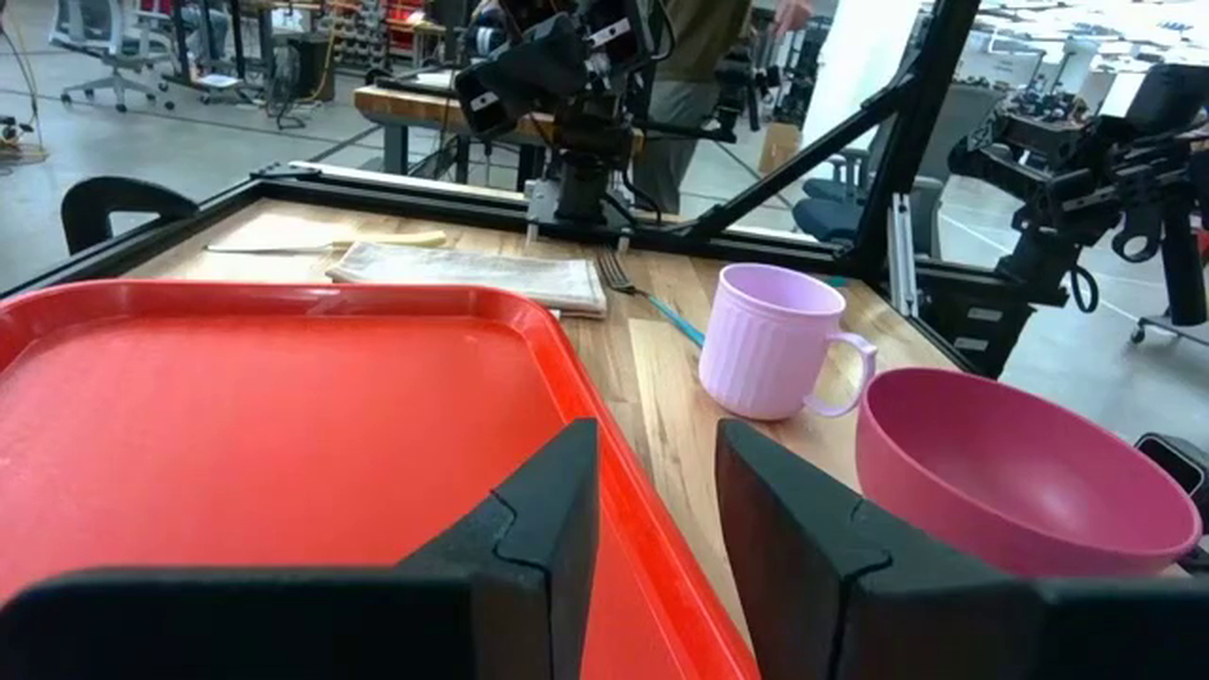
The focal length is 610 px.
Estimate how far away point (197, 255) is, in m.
0.54
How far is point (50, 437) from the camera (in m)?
0.31
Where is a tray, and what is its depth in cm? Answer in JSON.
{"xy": [254, 425], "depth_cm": 34.7}
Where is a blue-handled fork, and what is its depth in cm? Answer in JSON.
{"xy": [614, 276], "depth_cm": 65.1}
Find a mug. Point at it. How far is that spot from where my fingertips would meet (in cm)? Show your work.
Where the fingertips would meet: at (665, 452), depth ~ 11.0 cm
Mug: at (775, 331), depth ~ 39.7 cm
Ahead = object depth - fingertip depth = 39.7 - 11.0 = 28.7 cm
Right of the fingertips ~ 9.8 cm
Down from the fingertips ~ -2.8 cm
Distance = sqrt(ahead**2 + right**2 + down**2) = sqrt(28.7**2 + 9.8**2 + (-2.8)**2) = 30.5 cm
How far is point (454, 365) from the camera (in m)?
0.44
